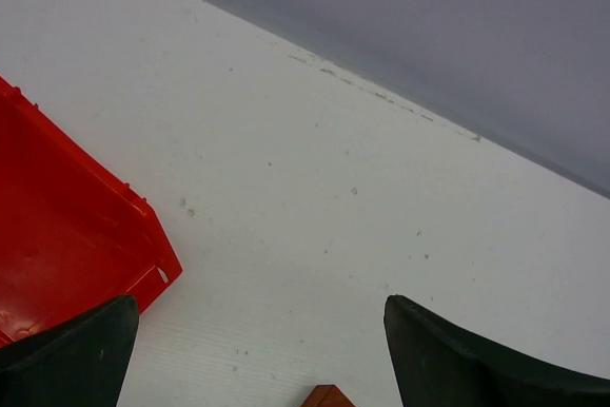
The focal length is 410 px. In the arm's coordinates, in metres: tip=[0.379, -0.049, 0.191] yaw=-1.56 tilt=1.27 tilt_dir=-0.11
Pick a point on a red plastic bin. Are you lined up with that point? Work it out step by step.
Red plastic bin: at (44, 236)
Going straight down, the gripper lands at: (170, 380)
Error right in the picture ≈ -0.105 m
Error up in the picture ≈ 0.098 m
Picture right, in the arm's axes = (cos(yaw), sin(yaw)) = (cos(-1.56), sin(-1.56)) = (0.011, -1.000)
Picture up, in the arm's axes = (-sin(yaw), cos(yaw)) = (1.000, 0.011)
Move = error right · picture right + error up · picture up = -0.105 · (0.011, -1.000) + 0.098 · (1.000, 0.011) = (0.097, 0.106) m
Target = tip + move = (0.379, -0.049) + (0.097, 0.106) = (0.476, 0.057) m
Length of the move = √(0.097² + 0.106²) = 0.144 m
Lined up (within 0.02 m)? 0.144 ≥ 0.02, so no
